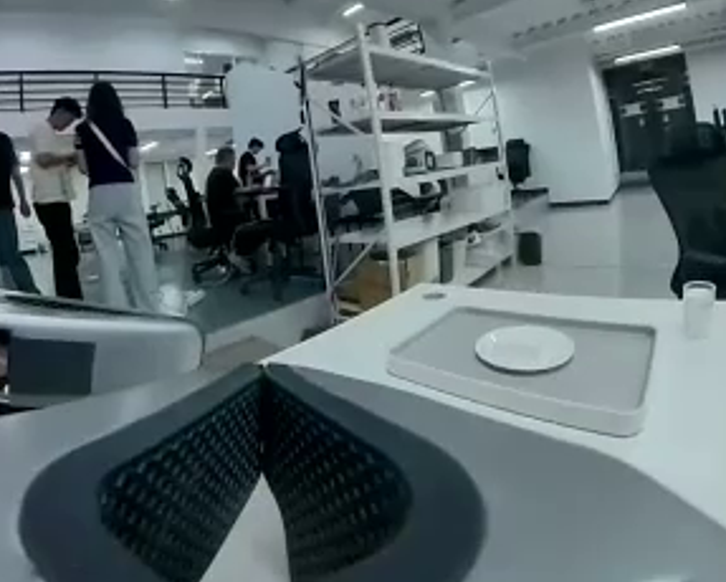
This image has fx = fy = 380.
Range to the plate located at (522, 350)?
0.59 m.
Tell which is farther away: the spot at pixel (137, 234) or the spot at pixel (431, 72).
The spot at pixel (431, 72).
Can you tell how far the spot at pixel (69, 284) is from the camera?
2.05 m.
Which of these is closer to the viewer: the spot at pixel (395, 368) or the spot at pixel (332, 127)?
The spot at pixel (395, 368).
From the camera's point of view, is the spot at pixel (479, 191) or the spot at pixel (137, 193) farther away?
The spot at pixel (479, 191).
